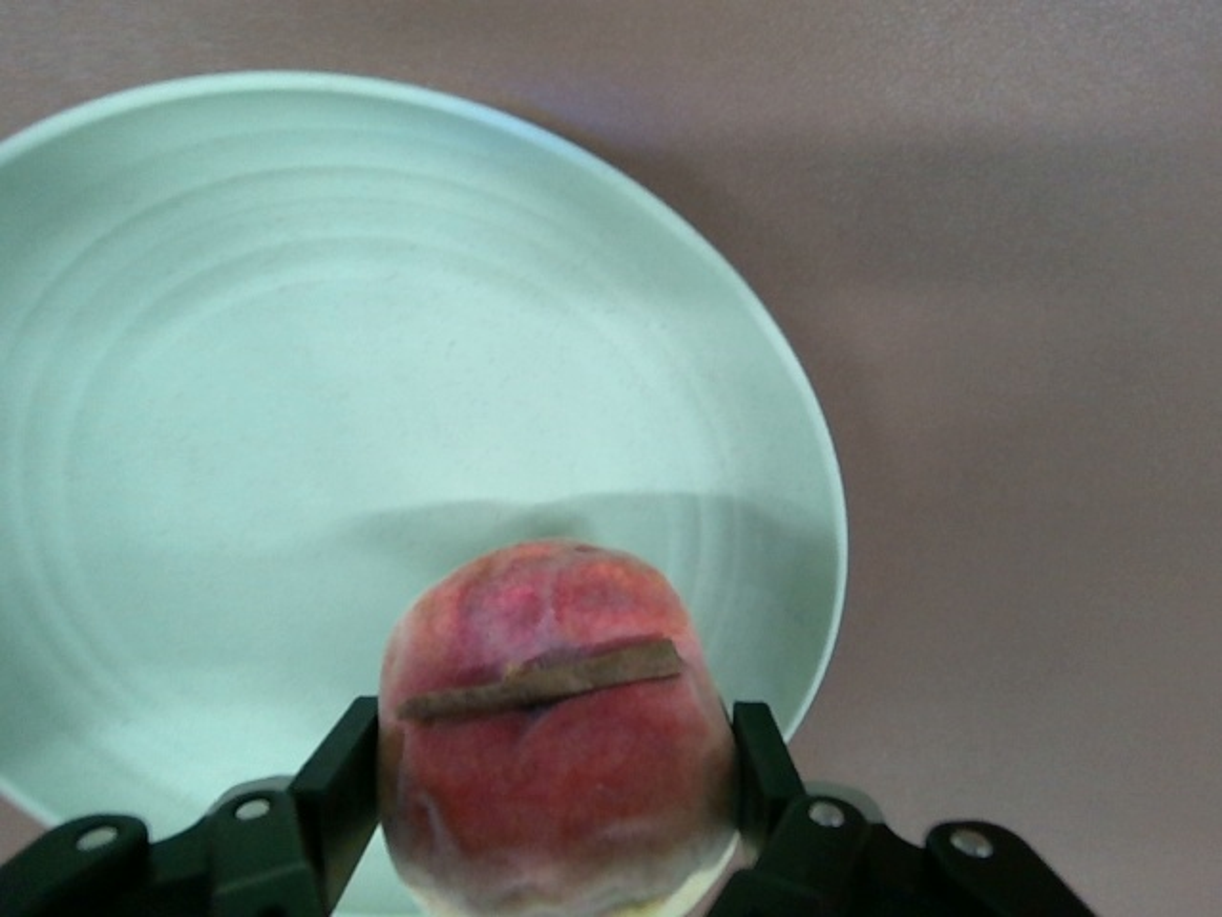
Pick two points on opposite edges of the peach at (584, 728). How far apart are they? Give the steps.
Physical size ≈ 6.2 cm
Opposite edges: (380, 728), (728, 728)
Size in the image = 728 − 380 = 348 px
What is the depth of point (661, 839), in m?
0.12
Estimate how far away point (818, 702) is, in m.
0.22
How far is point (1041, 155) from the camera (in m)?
0.16
